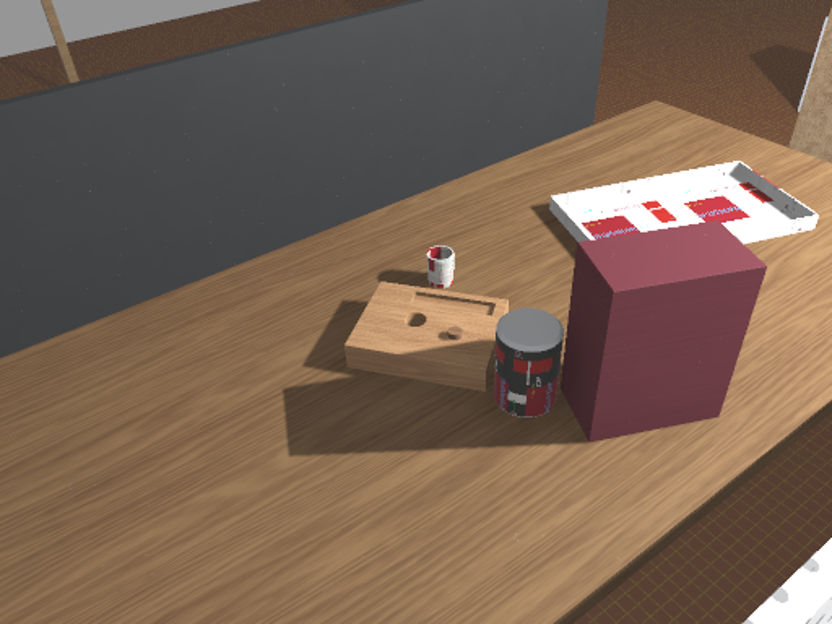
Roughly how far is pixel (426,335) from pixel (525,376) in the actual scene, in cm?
~16.0 centimeters
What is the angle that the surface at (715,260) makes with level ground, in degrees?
~0 deg
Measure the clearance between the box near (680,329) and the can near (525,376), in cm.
~0.9 centimeters
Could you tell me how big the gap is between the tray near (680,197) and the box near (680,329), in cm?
~20.8 centimeters
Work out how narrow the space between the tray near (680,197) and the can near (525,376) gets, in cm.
~25.0 centimeters
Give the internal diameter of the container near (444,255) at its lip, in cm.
~3.4 centimeters
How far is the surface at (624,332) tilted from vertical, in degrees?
~0 deg
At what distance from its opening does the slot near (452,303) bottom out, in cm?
~0.6 centimeters
